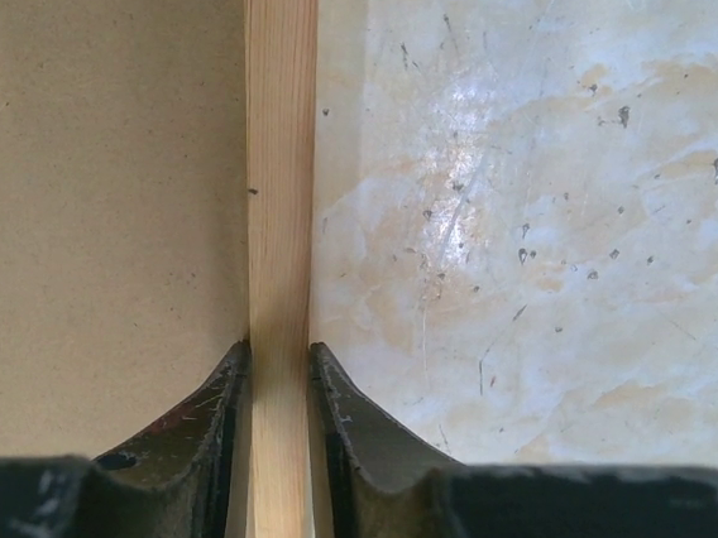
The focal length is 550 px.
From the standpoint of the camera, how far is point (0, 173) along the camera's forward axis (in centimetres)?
12.9

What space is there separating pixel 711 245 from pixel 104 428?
0.600 ft

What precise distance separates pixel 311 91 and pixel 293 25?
0.60 inches

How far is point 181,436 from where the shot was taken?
80mm

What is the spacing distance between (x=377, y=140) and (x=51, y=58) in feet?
0.265

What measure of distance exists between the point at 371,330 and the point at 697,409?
0.347 ft

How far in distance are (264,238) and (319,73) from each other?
0.043 metres

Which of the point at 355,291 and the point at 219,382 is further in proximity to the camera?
the point at 355,291

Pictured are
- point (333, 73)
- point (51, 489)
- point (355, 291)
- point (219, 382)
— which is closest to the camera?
point (51, 489)

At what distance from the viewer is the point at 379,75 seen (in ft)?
0.441

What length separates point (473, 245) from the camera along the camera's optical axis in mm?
153

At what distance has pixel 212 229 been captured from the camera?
0.141 metres

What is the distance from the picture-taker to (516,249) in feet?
0.508

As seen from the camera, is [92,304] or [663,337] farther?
[663,337]

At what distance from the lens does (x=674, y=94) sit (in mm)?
142

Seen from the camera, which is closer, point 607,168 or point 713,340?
point 607,168

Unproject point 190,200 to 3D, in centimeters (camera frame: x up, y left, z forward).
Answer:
(1.8, 4.4, 13.7)

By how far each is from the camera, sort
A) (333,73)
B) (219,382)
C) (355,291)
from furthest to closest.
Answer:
(355,291), (333,73), (219,382)

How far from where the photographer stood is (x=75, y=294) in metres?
0.144

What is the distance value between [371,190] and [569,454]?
110mm

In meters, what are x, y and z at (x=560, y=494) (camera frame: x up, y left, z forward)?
(-0.013, -0.012, 0.034)

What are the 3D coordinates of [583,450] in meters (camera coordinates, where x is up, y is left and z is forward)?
(-0.058, -0.071, 0.183)

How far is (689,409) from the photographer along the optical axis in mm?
180
